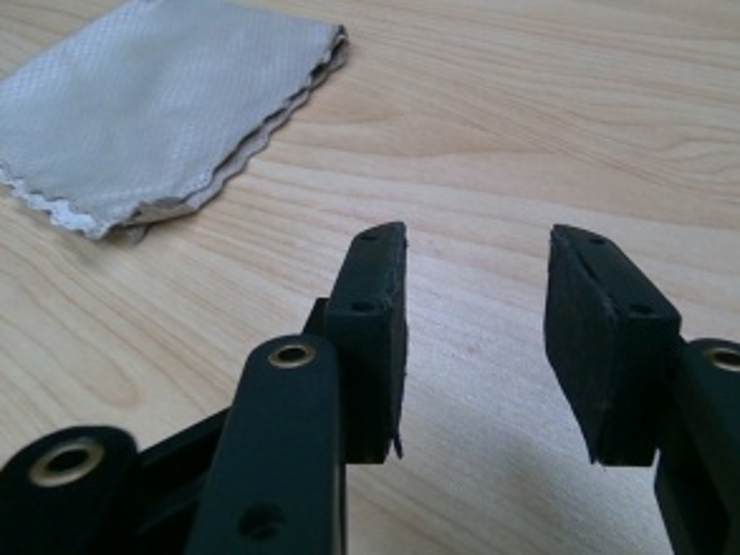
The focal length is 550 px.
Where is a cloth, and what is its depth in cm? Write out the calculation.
Location: (140, 107)
Opposite edges: (13, 192), (307, 19)
Apparent size = sqrt((307 - 13)^2 + (192 - 19)^2) = 341 px
Real size: about 13.3 cm
Distance = focal length * real size / apparent size = 550 * 13.3 / 341 = 21.5 cm
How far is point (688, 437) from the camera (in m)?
0.064
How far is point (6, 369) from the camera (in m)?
0.155
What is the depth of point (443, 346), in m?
0.146
